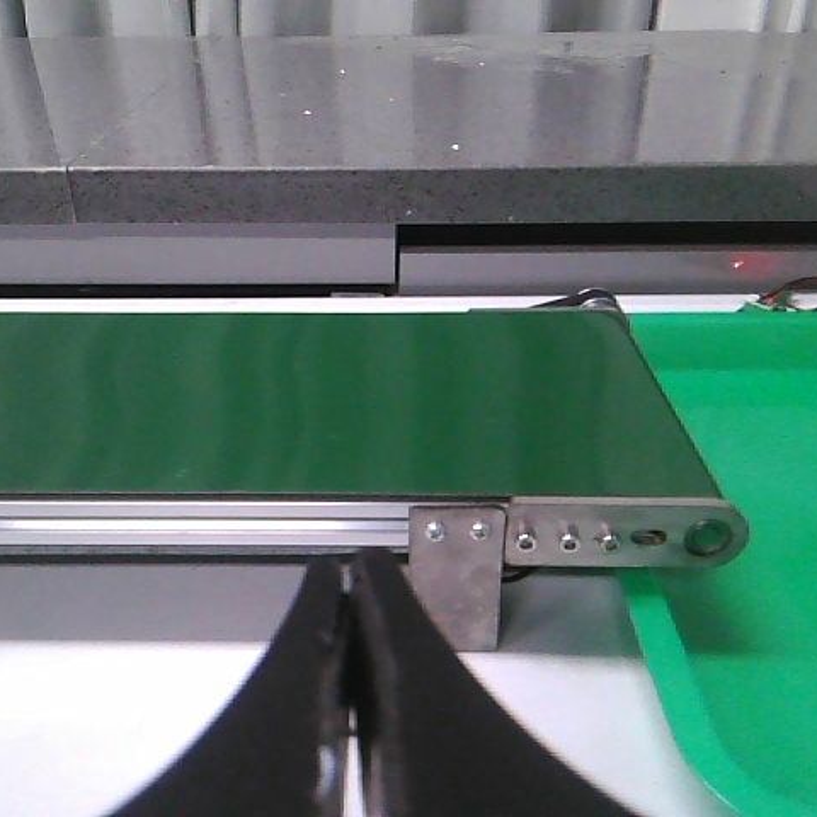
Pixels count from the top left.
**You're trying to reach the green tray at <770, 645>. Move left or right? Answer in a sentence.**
Compared with the jaws, the green tray at <770, 645> is off to the right.

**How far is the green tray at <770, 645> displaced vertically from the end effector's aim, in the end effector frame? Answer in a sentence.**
Measured in the wrist cam image, the green tray at <770, 645>'s vertical distance from the end effector's aim line is 5.1 inches down.

